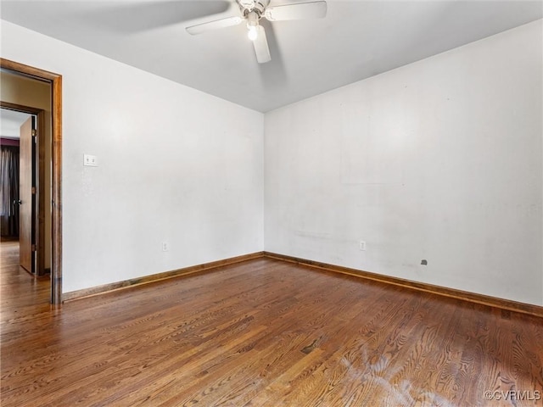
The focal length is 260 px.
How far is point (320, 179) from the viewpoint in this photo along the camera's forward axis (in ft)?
12.3

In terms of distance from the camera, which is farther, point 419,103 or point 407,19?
point 419,103

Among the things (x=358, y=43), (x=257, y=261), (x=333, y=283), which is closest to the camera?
(x=358, y=43)

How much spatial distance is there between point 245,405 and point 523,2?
3331 millimetres

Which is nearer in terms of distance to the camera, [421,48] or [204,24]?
[204,24]

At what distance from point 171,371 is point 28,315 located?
1.61 m

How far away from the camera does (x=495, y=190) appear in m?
2.39

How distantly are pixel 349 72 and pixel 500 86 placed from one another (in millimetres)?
1437

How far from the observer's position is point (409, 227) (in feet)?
9.55

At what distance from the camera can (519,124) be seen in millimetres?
2281

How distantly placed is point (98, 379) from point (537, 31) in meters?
4.09

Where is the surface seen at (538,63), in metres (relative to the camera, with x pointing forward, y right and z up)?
(2.21, 2.27, 1.20)

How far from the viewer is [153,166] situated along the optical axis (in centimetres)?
313

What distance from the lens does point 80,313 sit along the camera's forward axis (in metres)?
2.22

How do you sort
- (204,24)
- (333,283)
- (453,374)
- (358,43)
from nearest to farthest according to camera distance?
1. (453,374)
2. (204,24)
3. (358,43)
4. (333,283)

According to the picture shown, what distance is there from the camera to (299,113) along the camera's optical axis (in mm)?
3965

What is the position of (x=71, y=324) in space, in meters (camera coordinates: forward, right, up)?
(2.03, -1.56, -0.95)

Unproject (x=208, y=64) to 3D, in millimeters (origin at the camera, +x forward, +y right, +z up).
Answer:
(2863, -697, 1540)

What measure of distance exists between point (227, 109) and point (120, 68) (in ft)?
4.88

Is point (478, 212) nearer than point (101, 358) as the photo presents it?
No

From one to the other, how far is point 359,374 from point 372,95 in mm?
2965

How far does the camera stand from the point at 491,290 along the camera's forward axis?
7.92 ft

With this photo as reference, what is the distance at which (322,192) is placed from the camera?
146 inches
